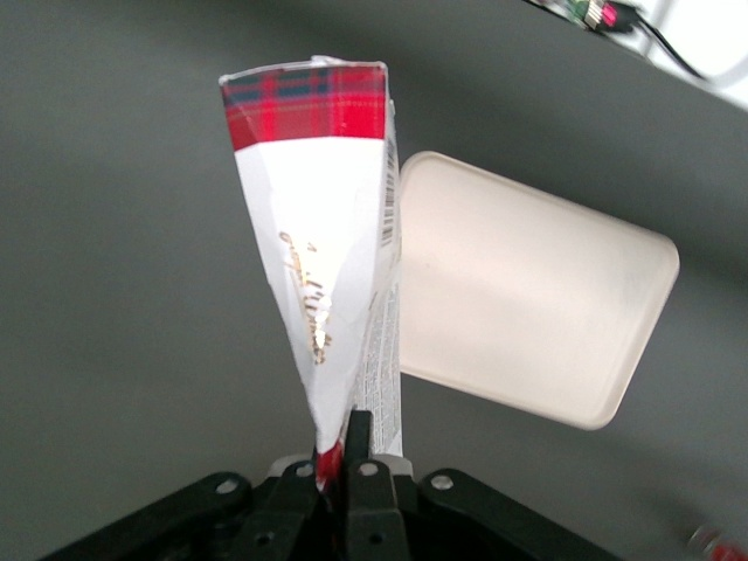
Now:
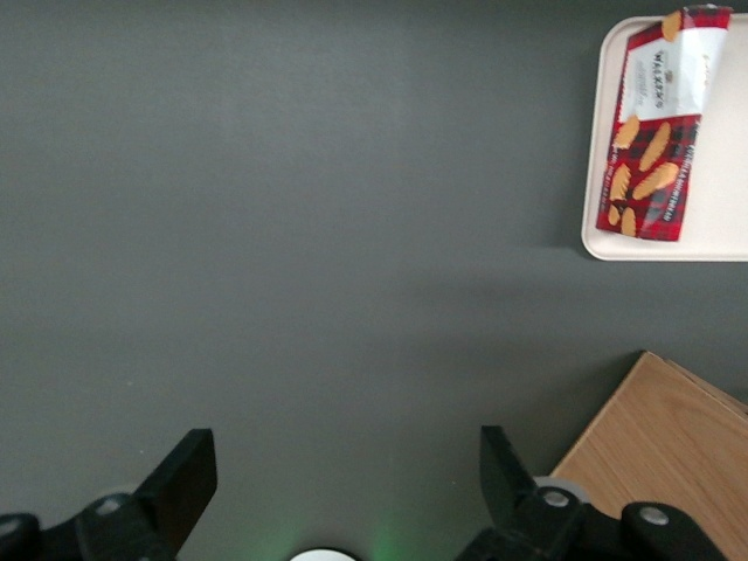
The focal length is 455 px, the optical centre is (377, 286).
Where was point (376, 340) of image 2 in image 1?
[118, 375]
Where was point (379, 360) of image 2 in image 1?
[115, 397]
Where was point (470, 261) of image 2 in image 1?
[237, 323]
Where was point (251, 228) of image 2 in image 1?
[10, 216]
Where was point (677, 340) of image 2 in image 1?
[413, 455]
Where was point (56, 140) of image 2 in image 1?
out of view
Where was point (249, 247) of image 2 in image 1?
[1, 234]
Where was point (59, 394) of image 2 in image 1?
out of view
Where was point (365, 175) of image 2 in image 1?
[153, 205]
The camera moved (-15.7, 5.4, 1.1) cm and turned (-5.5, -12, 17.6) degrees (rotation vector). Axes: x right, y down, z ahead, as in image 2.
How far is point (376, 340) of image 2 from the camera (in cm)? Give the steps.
In image 1: (118, 375)
Lens distortion: small
Corrected for the turn = (118, 375) rotated by (5.5, 12, -17.6) degrees = (262, 378)
Disparity in x = 262 − 376 = -114 px
Pixels from centre = 262 − 377 = -115 px
Depth = (focal length × move right − pixels from centre × move ahead) / disparity = (455 × (-15.7) − (-115) × 1.1) / (-114) = (-7143.5 − (-126.5)) / (-114) = -7017 / (-114) = 61.6 cm
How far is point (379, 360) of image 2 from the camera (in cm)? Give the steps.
In image 1: (115, 397)
Lens distortion: small
Corrected for the turn = (115, 397) rotated by (5.5, 12, -17.6) degrees = (266, 397)
Disparity in x = 266 − 379 = -113 px
Pixels from centre = 266 − 377 = -111 px
Depth = (focal length × move right − pixels from centre × move ahead) / disparity = (455 × (-15.7) − (-111) × 1.1) / (-113) = (-7143.5 − (-122.1)) / (-113) = -7021.4 / (-113) = 62.1 cm
